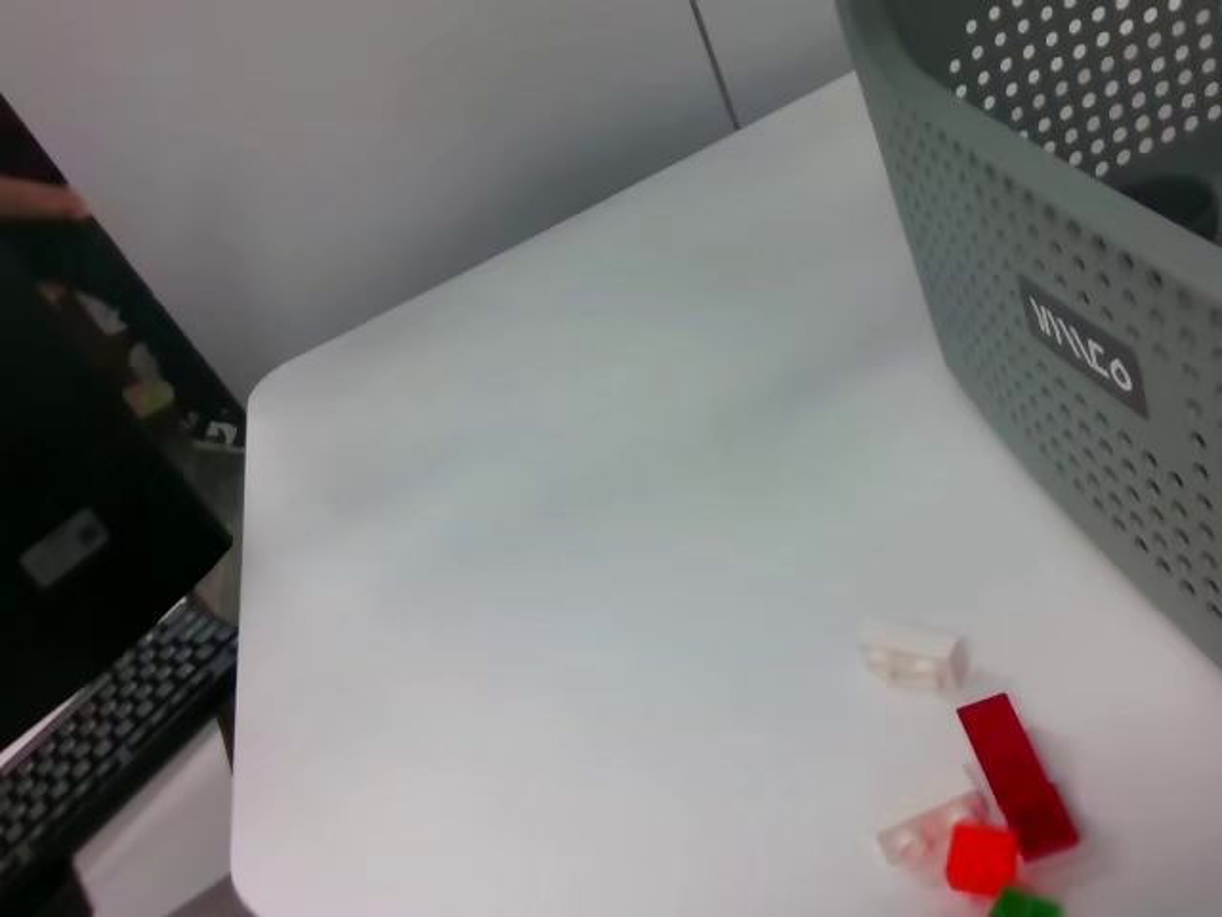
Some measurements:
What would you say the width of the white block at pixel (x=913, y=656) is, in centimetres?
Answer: About 2 cm.
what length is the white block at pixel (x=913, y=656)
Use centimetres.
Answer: 3 cm, roughly.
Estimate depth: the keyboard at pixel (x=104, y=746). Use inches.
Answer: Estimated at 31 in.
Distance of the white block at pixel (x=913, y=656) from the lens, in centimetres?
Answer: Roughly 36 cm from the viewpoint.
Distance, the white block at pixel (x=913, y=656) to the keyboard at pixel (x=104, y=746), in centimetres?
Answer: About 64 cm, straight-line.
